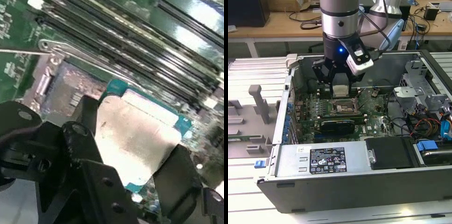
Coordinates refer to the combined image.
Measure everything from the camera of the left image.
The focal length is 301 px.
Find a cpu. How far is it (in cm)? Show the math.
Position in the image: (137, 139)
Endpoints: (97, 111), (164, 158)
Apparent span = √((164 − 97)² + (158 − 111)²) = 82 px
Actual span ≈ 4.2 cm
Depth = focal length × actual span ÷ apparent span = 301 × 4.2 ÷ 82 = 15.4 cm
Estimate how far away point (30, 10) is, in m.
0.21
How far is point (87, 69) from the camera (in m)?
0.24
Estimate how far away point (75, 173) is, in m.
0.09
